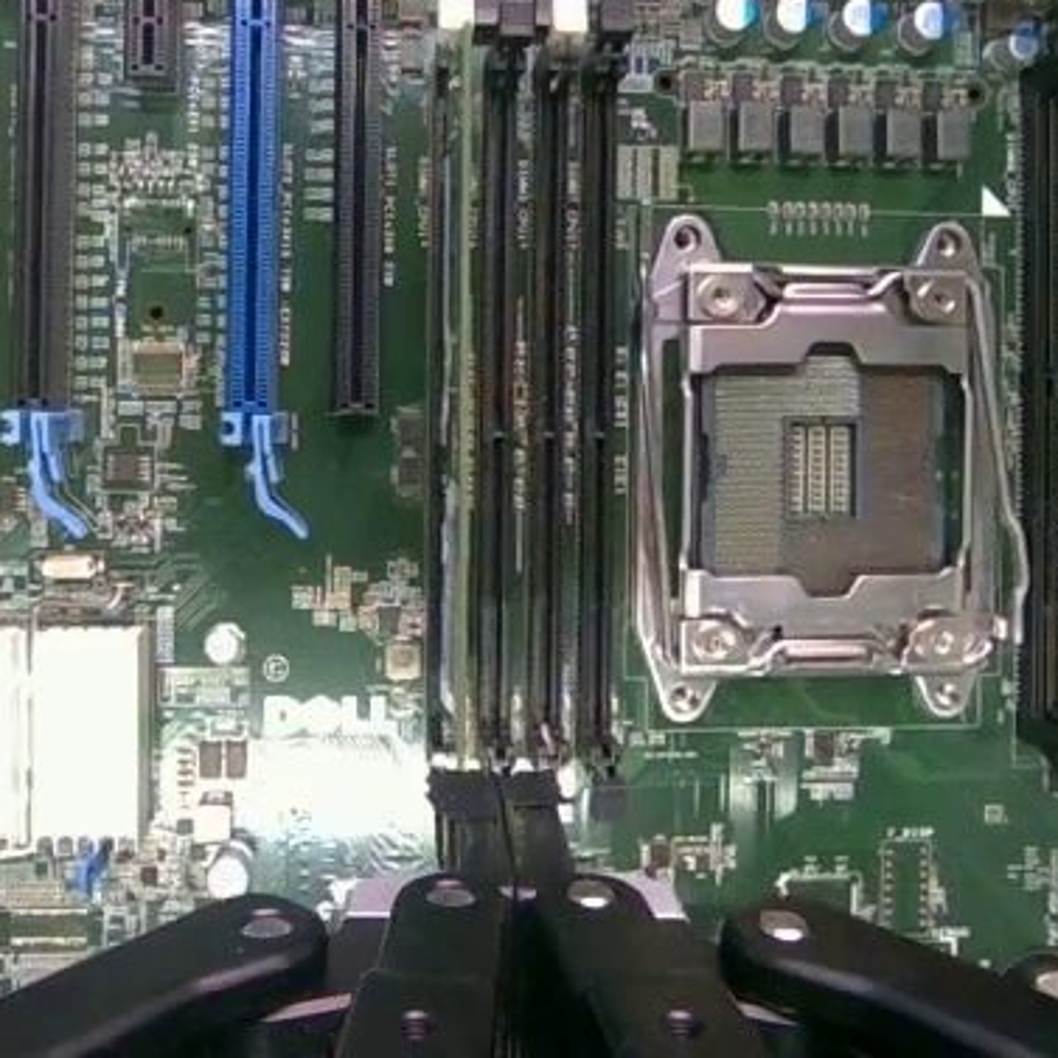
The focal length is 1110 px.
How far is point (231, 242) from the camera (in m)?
0.220
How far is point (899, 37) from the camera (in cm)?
23.2
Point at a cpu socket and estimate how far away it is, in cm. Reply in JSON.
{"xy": [823, 531], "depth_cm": 22.8}
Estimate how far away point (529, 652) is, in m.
0.225
